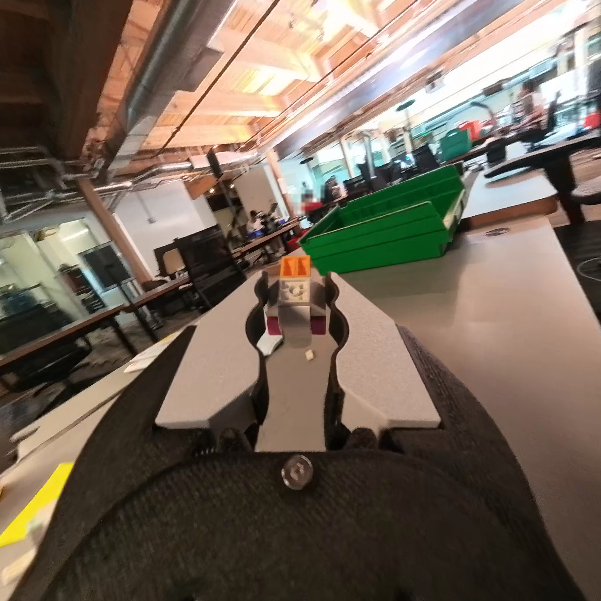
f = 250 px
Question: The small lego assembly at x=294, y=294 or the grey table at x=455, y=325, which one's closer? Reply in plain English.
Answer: In the depth comparison of the grey table at x=455, y=325 and the small lego assembly at x=294, y=294, the closer one is the small lego assembly.

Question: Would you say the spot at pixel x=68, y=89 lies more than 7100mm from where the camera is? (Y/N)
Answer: N.

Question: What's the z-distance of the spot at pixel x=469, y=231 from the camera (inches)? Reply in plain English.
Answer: The spot at pixel x=469, y=231 has a depth from the camera of 19.2in.

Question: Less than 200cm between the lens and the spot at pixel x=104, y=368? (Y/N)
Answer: N.

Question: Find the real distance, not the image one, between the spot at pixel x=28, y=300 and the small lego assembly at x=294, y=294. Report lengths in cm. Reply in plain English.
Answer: Straight-line distance, the spot at pixel x=28, y=300 to the small lego assembly at x=294, y=294: 649.8cm.

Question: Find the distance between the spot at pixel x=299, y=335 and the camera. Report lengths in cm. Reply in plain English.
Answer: The distance between the lens and the spot at pixel x=299, y=335 is 13.4cm.

